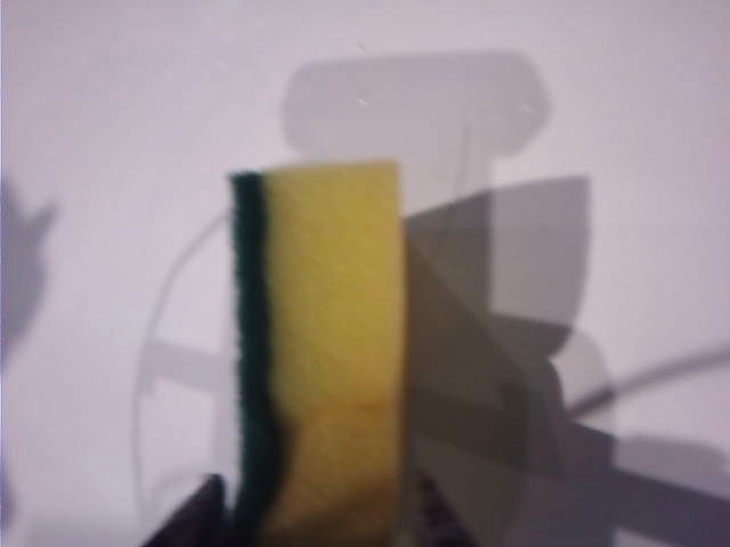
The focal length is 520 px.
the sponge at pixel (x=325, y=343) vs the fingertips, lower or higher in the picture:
higher
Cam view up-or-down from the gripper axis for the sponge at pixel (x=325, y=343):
up
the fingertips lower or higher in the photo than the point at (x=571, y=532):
higher
